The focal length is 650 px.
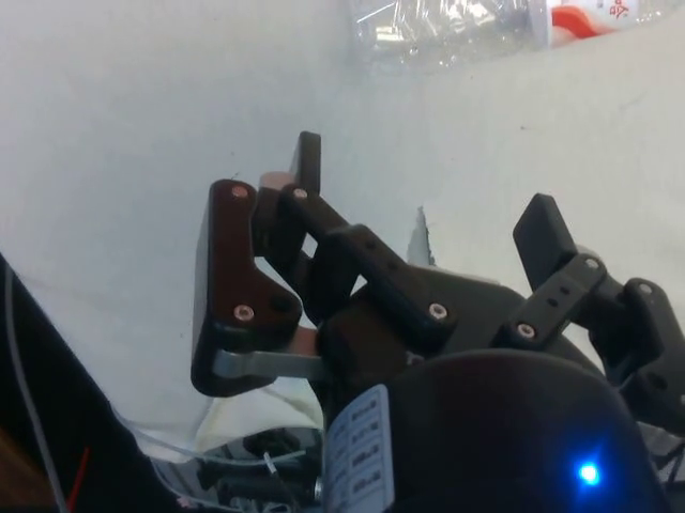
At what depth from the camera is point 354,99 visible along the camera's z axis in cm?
46.9

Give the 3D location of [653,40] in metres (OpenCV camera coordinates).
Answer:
(0.204, -0.151, 0.433)

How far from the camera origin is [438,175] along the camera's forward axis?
514 mm

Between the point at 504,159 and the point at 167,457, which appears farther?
the point at 167,457

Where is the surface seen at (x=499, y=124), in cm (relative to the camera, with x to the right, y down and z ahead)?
(11.4, -10.6, 48.1)

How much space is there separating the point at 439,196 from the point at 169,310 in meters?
0.29

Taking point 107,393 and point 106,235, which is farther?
point 107,393

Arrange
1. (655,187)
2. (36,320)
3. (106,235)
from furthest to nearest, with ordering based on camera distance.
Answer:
(36,320) → (106,235) → (655,187)

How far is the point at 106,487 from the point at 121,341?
0.46 meters

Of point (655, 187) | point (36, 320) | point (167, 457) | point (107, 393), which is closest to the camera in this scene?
point (655, 187)

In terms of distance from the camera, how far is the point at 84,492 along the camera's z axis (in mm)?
1016

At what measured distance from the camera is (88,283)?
609mm

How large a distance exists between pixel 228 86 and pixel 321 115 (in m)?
0.07

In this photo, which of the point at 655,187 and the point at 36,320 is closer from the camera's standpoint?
the point at 655,187

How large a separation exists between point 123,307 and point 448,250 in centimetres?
31.6

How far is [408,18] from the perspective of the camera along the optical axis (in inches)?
16.81

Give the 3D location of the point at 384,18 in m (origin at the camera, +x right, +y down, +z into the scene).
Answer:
(0.026, -0.163, 0.427)

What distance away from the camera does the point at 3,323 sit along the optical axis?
0.71 metres

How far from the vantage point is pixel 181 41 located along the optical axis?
0.44 meters

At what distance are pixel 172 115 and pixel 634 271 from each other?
16.28 inches

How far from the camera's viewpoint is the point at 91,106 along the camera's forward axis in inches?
18.78

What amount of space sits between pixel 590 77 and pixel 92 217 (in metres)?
0.40

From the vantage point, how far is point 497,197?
528 millimetres
